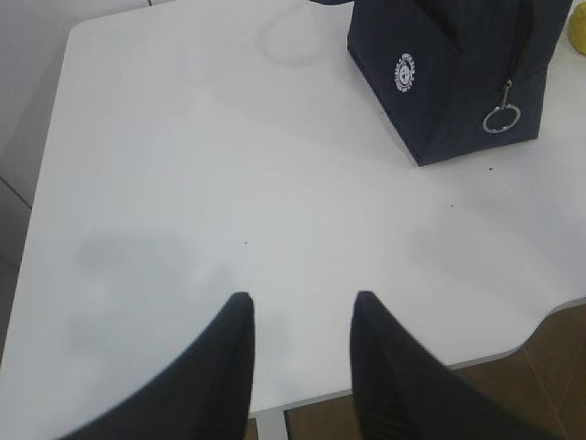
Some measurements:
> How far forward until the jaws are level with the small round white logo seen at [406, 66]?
34.4 cm
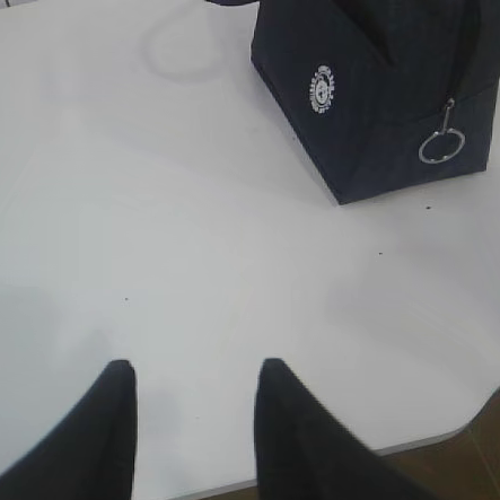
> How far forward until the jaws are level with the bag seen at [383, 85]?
28.1 cm
